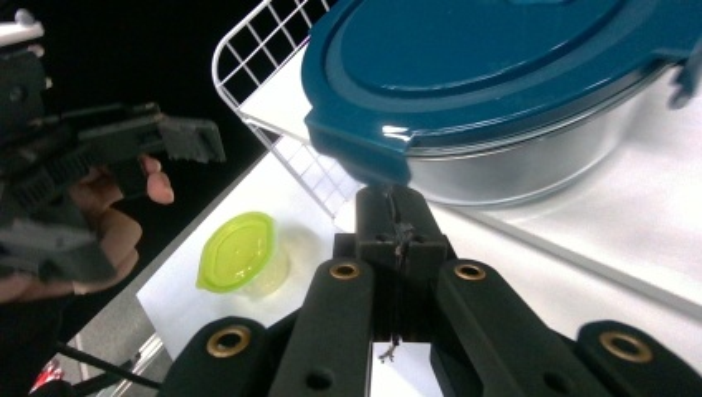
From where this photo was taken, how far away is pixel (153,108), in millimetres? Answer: approximately 234 mm
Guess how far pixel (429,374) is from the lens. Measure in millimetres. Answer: approximately 314 mm
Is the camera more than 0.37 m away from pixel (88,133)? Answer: nope
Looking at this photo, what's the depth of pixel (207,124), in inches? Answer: approximately 8.4 in
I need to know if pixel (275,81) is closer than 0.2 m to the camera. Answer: nope
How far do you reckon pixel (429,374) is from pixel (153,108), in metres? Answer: approximately 0.303 m
